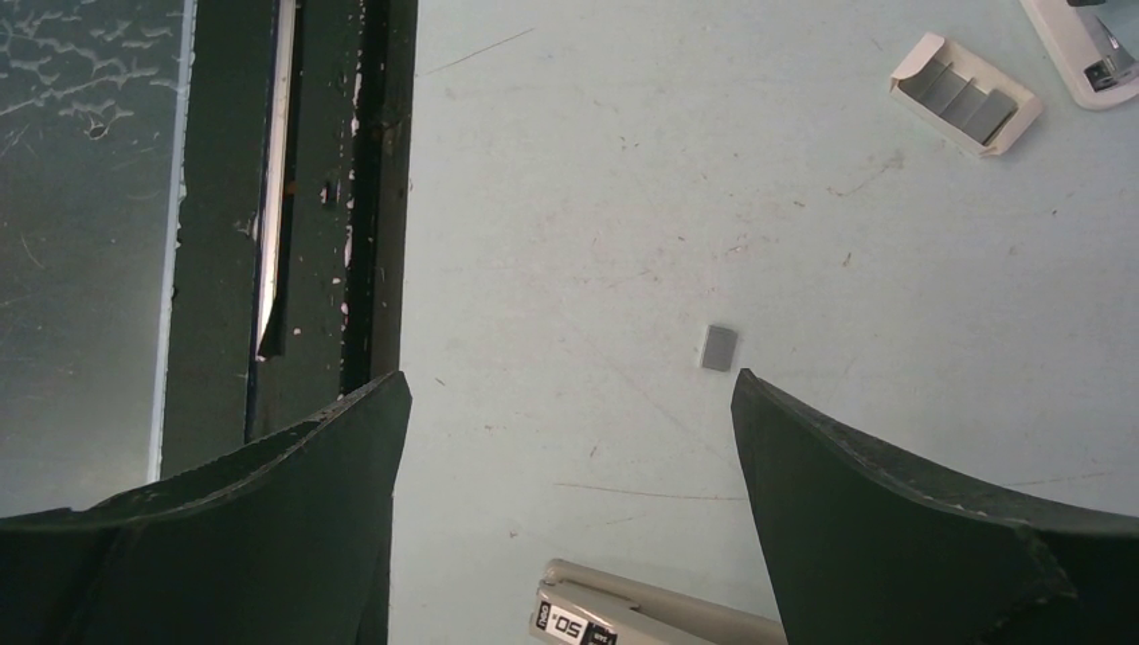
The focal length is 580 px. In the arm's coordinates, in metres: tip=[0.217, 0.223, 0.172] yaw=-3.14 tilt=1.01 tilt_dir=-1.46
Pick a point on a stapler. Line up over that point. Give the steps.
Stapler: at (1094, 61)
Where the gripper would land: (621, 385)
Error right in the image ≈ 0.231 m
Error up in the image ≈ 0.156 m
Image right, in the arm's axes = (cos(yaw), sin(yaw)) = (cos(-3.14), sin(-3.14)) = (-1.000, -0.002)
Image up, in the arm's axes = (-sin(yaw), cos(yaw)) = (0.002, -1.000)
Move = error right × image right + error up × image up = 0.231 × (-1.000, -0.002) + 0.156 × (0.002, -1.000) = (-0.231, -0.156) m
Target = tip + move = (0.217, 0.223) + (-0.231, -0.156) = (-0.014, 0.067) m
Distance to move = √((-0.231)² + (-0.156)²) = 0.279 m
Lined up already (within 0.02 m)? 0.279 ≥ 0.02, so no
